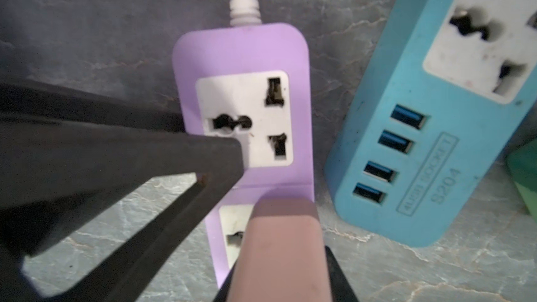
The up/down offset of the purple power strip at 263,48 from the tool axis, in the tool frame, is 3.2 inches up.
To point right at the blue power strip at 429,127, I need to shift 2.1 inches right and 2.3 inches up.
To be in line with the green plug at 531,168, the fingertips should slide 4.5 inches right.
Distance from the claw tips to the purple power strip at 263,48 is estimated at 3.3 inches.
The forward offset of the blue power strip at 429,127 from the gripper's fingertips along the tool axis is 0.3 inches.
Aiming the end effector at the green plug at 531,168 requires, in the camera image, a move up.
